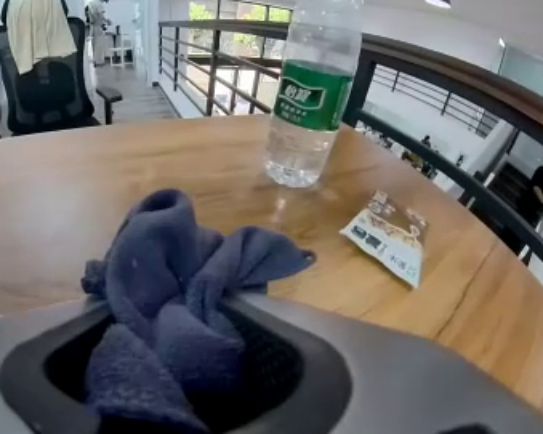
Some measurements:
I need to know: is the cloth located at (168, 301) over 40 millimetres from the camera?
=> Yes.
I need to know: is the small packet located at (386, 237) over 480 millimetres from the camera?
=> No.
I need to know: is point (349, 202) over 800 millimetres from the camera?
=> No.
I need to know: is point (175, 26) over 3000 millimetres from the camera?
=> No.
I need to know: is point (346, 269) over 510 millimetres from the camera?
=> No.
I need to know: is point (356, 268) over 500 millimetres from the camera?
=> No.
